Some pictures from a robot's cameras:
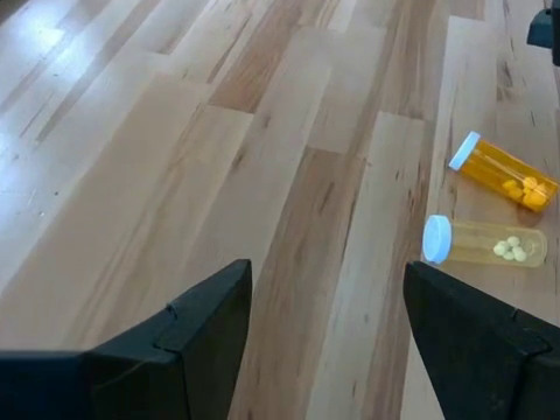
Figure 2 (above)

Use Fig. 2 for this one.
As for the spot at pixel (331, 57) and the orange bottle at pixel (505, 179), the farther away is the spot at pixel (331, 57).
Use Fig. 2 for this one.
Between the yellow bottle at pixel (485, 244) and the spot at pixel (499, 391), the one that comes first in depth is the spot at pixel (499, 391).
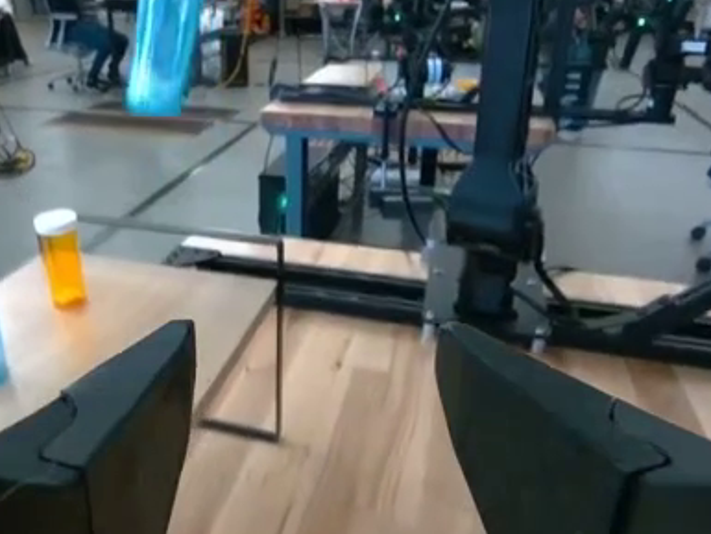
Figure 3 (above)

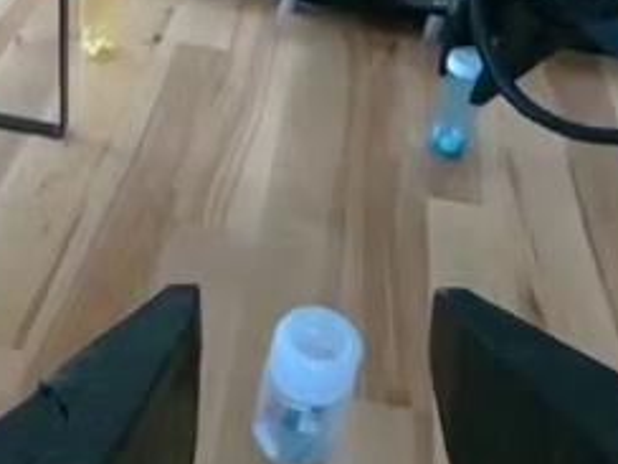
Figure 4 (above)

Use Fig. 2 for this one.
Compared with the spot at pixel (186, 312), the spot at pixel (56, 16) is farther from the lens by 0.279 m.
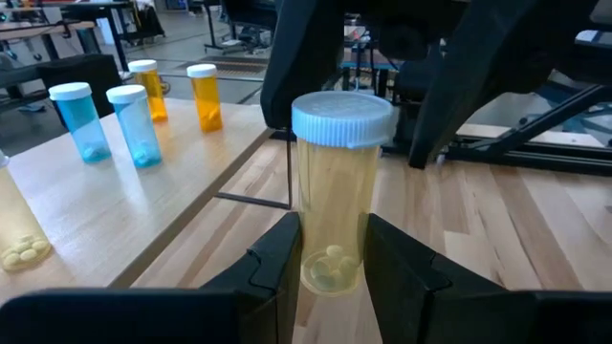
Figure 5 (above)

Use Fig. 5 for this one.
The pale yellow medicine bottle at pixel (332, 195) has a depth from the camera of 0.088 m.
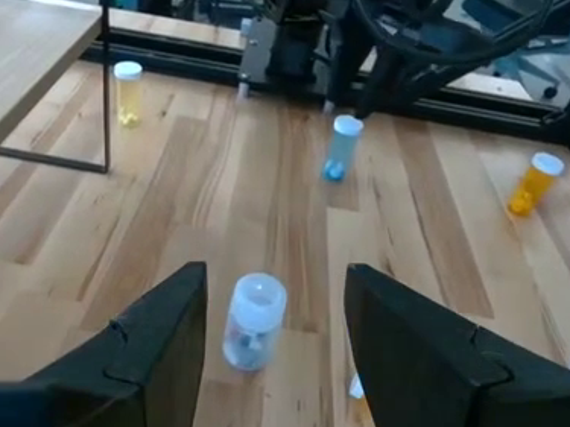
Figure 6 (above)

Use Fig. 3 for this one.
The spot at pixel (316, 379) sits 0.566 m from the camera.
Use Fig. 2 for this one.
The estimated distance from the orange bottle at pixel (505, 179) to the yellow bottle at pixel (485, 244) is 0.047 m.
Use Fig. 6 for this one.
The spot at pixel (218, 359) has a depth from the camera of 0.321 m.
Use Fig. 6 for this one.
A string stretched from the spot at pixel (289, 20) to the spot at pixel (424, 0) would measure 0.150 m.
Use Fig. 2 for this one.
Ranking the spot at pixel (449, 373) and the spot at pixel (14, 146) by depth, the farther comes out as the spot at pixel (14, 146).
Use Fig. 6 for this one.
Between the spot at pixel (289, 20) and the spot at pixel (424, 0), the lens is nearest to the spot at pixel (424, 0).
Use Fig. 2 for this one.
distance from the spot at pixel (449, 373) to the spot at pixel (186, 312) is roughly 0.057 m
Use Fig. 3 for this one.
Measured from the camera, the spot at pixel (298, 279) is 0.716 m away.
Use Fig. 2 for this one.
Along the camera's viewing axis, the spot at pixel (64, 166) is 0.261 m out.
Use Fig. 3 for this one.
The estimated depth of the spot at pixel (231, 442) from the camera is 0.483 m.
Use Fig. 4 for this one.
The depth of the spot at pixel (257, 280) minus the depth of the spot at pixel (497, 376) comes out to 0.307 m.
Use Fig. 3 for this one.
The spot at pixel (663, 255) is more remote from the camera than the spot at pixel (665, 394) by 2.102 m.
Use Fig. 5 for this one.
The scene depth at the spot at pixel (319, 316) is 0.294 m.
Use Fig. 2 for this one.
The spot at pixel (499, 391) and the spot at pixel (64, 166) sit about 0.276 m from each other.
